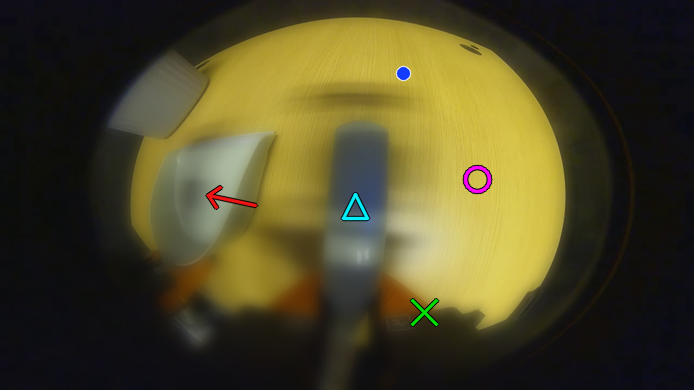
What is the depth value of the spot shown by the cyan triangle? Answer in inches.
roughly 3.7 in
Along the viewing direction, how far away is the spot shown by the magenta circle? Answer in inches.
roughly 5.4 in
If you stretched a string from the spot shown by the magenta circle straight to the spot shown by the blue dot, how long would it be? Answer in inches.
roughly 6.5 in
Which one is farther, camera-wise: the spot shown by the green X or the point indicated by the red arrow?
the point indicated by the red arrow
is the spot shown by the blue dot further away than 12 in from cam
nope
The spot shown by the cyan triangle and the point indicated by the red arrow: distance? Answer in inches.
roughly 7.8 in
